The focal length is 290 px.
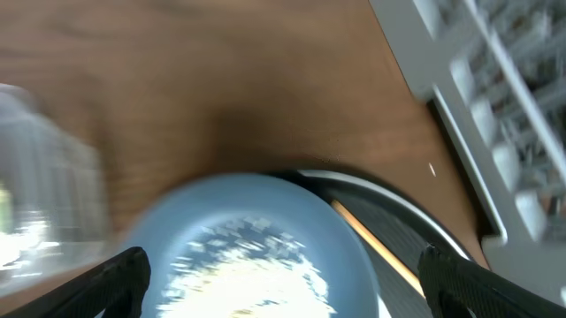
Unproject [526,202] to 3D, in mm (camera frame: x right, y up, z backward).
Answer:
(184, -33, -217)

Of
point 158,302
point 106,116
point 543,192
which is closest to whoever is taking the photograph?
point 543,192

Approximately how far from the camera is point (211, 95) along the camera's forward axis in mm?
295

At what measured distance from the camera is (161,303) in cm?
23.6

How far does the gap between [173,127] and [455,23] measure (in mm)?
269

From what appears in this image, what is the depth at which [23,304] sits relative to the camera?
240 mm

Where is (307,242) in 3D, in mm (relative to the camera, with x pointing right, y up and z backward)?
(20, -75, -260)

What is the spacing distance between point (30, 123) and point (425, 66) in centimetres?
34.7

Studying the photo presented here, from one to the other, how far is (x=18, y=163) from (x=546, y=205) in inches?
15.63

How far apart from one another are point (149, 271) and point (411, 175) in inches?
10.06

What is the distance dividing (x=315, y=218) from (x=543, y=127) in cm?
17.4

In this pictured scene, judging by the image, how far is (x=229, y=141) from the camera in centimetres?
28.4

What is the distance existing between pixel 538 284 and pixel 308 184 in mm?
196

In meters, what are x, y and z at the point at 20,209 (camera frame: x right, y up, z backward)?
(-0.200, -0.038, -0.214)

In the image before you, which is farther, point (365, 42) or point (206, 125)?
point (365, 42)

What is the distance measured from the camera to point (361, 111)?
29.9 centimetres

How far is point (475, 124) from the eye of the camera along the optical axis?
242 mm

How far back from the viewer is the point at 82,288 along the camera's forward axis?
0.217 feet

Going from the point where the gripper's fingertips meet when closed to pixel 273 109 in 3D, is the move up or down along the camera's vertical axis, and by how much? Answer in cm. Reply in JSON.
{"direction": "up", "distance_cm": 8.6}

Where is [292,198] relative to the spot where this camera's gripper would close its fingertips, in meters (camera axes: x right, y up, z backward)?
(0.007, 0.002, -0.144)

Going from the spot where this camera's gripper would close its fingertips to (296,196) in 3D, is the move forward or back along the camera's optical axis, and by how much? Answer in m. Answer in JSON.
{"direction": "forward", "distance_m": 0.139}

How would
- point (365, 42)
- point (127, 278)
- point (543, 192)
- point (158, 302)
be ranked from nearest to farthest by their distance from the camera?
point (127, 278) → point (543, 192) → point (158, 302) → point (365, 42)

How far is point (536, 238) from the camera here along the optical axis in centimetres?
21.4

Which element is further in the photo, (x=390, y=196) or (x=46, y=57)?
(x=46, y=57)

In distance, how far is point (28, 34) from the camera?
0.984ft

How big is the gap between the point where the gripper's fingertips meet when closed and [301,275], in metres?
0.174
